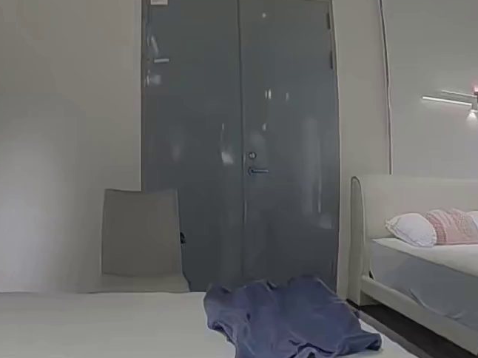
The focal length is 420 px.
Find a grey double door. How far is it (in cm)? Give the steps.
Position in the image: (240, 137)
Edge pixels: (140, 139), (340, 139)
Apparent size = 340 - 140 = 200 px
True size ≈ 145.2 cm
Depth = focal length × true size / apparent size = 420 × 145.2 / 200 = 304.9 cm
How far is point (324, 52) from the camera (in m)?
2.854
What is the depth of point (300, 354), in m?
0.759
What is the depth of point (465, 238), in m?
2.351
